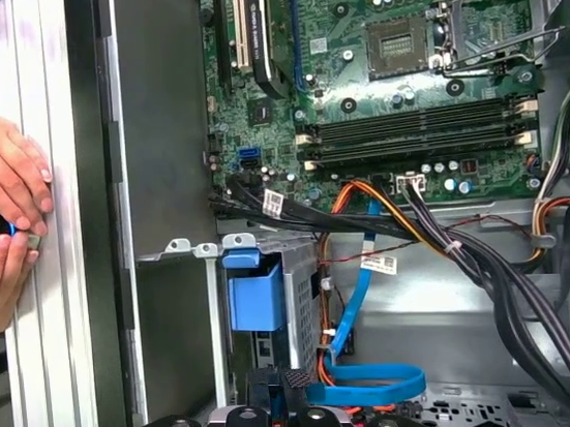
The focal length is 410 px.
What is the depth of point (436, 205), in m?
0.30
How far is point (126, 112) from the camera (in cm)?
23.2
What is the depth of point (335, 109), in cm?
32.2
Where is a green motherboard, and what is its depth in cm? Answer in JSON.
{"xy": [332, 87], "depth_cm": 32.3}
